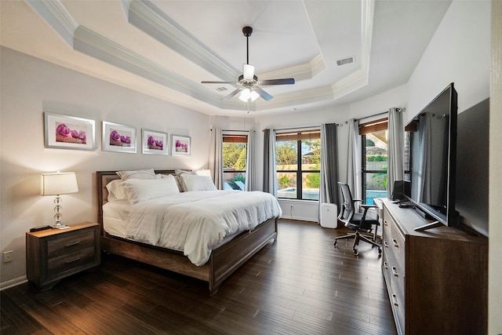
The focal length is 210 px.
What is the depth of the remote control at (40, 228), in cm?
242.8
